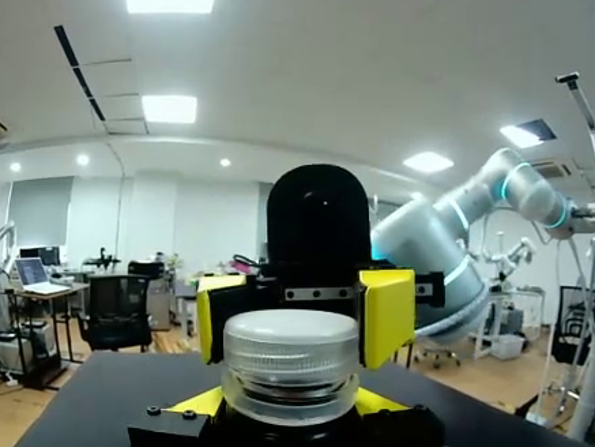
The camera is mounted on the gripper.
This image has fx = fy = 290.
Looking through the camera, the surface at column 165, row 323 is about 281.2 cm away.
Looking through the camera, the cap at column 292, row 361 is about 7.4 cm away.
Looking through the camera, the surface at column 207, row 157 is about 294.6 cm away.
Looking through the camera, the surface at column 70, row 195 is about 267.8 cm away.
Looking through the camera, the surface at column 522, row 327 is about 311.4 cm away.
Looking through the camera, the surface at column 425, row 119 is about 228.7 cm away.
